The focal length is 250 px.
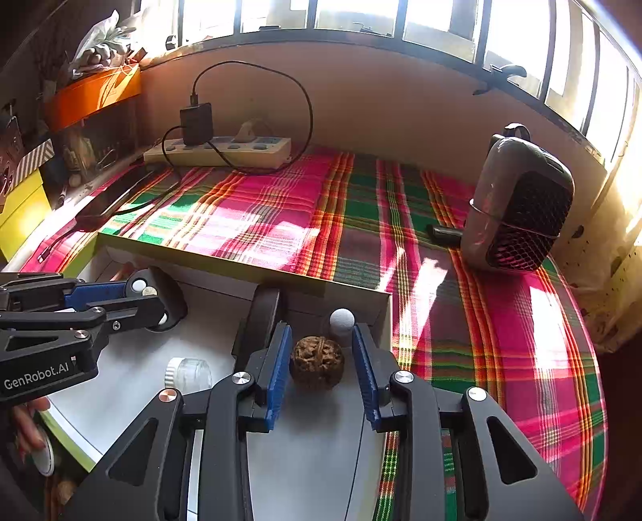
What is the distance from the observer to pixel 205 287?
0.526 ft

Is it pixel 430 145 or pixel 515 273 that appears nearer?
pixel 515 273

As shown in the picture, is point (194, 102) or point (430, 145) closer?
point (194, 102)

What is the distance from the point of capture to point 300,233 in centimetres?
21.8

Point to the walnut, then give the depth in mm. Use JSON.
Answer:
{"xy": [316, 362], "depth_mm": 114}

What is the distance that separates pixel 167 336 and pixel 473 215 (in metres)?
0.259

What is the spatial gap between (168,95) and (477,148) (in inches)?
23.95

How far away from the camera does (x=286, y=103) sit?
34.9 centimetres

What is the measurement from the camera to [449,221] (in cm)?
26.7

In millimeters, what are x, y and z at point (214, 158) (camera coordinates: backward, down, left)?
(-310, -161, 152)

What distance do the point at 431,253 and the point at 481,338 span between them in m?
0.094

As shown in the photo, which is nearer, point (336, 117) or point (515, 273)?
point (515, 273)

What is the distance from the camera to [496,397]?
12.0cm

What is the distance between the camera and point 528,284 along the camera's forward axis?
0.204 m

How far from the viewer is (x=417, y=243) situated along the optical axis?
22.6cm

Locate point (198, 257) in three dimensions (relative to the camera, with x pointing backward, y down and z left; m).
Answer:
(-0.142, -0.007, 0.076)

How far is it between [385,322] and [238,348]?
7.8 cm

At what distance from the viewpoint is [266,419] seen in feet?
0.211
